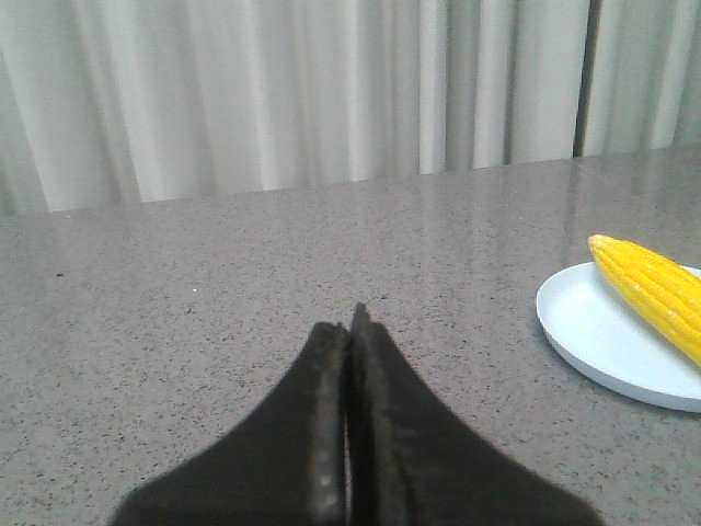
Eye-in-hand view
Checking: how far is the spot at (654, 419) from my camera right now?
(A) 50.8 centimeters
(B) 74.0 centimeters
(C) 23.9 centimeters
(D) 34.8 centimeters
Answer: D
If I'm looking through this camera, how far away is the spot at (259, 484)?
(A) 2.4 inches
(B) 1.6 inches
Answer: A
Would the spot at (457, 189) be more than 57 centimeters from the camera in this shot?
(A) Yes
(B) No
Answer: A
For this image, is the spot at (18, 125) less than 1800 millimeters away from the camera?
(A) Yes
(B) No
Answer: A
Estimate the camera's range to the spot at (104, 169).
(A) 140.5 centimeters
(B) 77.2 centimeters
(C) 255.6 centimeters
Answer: B
